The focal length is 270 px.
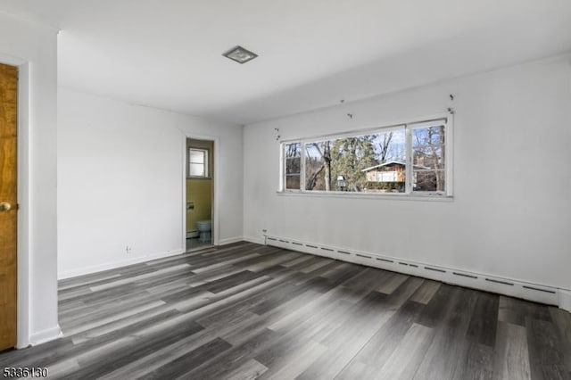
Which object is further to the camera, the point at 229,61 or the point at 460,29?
the point at 229,61

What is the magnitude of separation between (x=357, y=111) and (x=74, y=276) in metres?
4.57

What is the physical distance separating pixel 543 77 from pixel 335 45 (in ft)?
7.20

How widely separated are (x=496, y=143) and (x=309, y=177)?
2.71m

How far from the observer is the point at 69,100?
3.52m

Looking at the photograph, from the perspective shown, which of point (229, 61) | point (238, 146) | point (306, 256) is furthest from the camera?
point (238, 146)

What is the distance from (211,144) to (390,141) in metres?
3.65

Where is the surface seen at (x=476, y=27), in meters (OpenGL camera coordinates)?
(1.52, 1.29, -2.12)

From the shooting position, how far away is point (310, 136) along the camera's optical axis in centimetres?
471

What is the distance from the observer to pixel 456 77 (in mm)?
3141

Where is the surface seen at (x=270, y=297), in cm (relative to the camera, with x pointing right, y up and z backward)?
(-16, -117, -290)

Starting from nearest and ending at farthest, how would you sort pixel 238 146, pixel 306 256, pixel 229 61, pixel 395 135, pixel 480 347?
1. pixel 480 347
2. pixel 229 61
3. pixel 395 135
4. pixel 306 256
5. pixel 238 146

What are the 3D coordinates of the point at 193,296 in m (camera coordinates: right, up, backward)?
(-1.01, -1.17, -2.92)

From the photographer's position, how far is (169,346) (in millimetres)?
2020

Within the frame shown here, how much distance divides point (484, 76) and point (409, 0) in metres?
1.82

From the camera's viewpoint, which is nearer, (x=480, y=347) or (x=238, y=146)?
(x=480, y=347)

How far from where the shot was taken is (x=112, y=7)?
1.92 meters

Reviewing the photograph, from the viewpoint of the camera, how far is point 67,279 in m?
3.43

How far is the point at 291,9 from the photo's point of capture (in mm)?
1922

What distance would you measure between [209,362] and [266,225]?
359 centimetres

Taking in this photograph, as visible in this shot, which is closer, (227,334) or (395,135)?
(227,334)

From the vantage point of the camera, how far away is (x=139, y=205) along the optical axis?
13.9 ft

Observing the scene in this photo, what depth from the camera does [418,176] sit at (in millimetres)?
3578
